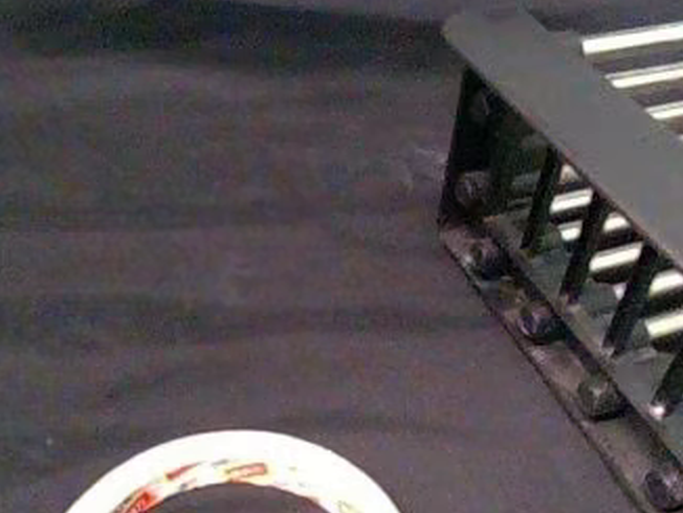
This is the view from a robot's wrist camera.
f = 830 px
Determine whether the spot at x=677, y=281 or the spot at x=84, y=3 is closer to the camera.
the spot at x=677, y=281
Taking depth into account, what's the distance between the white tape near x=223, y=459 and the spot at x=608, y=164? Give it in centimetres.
12.2 cm
